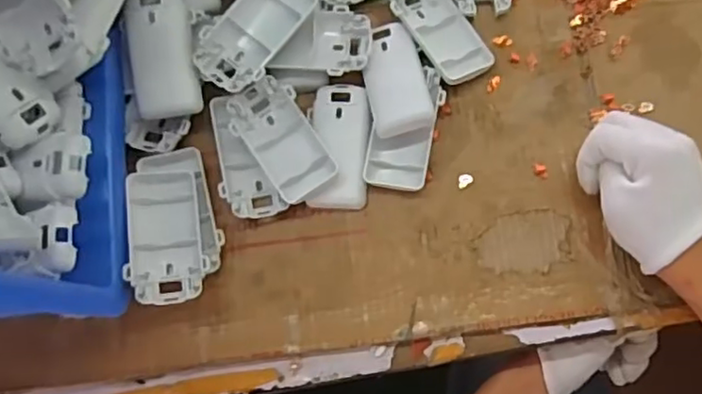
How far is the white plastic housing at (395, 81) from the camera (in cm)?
47.9
